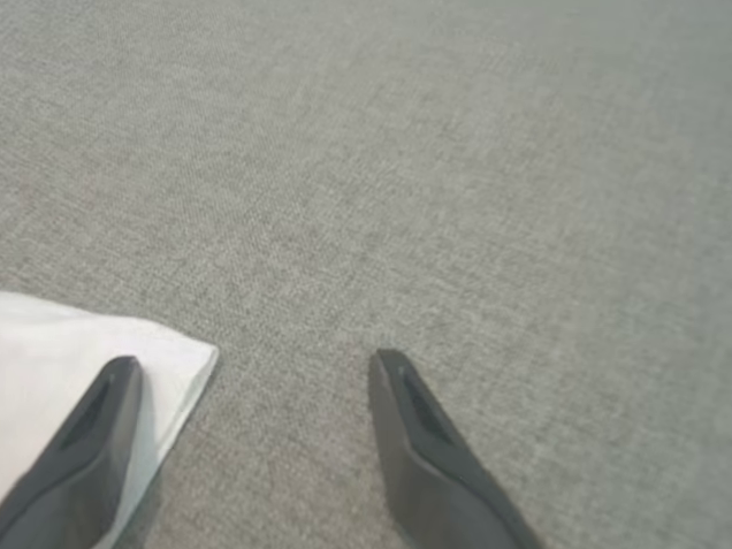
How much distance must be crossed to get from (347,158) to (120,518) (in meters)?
0.09

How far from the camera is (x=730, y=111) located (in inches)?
6.01

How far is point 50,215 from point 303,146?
0.206ft

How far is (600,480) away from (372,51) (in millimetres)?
120

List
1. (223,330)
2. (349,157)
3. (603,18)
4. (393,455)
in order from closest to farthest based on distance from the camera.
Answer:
(393,455) → (223,330) → (349,157) → (603,18)

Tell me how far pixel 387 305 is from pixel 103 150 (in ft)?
0.27

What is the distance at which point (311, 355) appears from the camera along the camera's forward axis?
0.11m

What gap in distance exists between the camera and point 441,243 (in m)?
0.12

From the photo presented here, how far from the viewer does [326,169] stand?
0.14m

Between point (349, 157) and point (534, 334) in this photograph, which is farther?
point (349, 157)

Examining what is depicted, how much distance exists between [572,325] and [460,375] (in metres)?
0.02

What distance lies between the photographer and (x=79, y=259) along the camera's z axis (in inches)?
4.58

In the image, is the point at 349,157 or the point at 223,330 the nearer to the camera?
the point at 223,330

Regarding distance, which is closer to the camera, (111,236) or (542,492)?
(542,492)

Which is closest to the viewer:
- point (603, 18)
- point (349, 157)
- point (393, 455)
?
point (393, 455)

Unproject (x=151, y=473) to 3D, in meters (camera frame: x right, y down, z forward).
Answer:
(-0.036, 0.034, 0.091)

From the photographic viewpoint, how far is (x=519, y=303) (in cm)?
11.5

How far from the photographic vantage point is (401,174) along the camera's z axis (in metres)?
0.13

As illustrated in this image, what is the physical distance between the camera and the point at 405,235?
124mm

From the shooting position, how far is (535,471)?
0.10 m

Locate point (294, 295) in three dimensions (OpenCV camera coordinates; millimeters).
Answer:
(-14, 4, 114)

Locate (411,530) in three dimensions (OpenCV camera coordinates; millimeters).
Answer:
(6, 37, 85)

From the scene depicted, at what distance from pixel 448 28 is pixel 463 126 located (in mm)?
44
